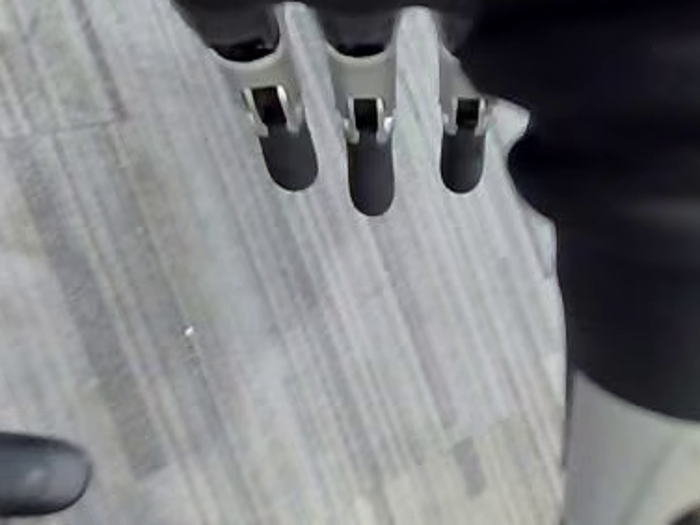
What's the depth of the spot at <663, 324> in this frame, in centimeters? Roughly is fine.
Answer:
5 cm.
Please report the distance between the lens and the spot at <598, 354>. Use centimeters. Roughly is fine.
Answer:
6 cm.
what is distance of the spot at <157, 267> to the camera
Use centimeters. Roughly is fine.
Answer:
61 cm.
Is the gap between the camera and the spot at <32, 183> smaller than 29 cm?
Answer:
No.
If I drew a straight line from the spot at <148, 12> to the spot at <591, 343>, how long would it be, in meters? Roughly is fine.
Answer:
0.69 m.
